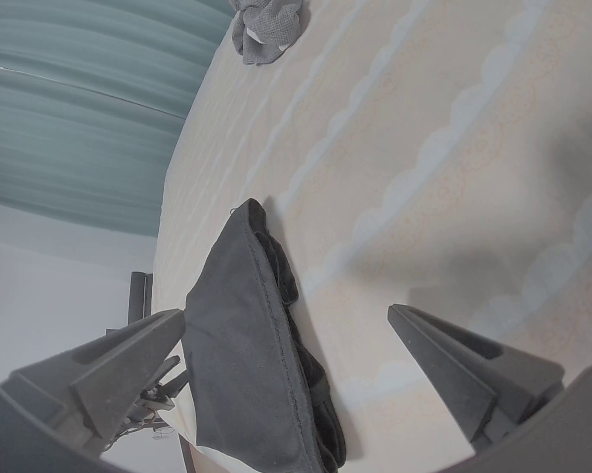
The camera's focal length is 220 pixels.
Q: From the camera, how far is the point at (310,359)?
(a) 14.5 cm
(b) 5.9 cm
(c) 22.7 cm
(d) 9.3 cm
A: a
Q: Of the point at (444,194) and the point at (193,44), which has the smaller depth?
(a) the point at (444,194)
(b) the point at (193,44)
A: a
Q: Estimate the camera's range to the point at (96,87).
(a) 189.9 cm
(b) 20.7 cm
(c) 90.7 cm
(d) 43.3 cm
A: c
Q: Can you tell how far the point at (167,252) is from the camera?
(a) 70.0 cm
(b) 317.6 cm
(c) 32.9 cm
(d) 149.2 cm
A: a
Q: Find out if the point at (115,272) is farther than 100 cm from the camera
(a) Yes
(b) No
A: a
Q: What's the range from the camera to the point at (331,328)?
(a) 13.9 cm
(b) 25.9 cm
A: a
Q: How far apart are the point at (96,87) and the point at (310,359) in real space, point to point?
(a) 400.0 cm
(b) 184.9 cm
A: b
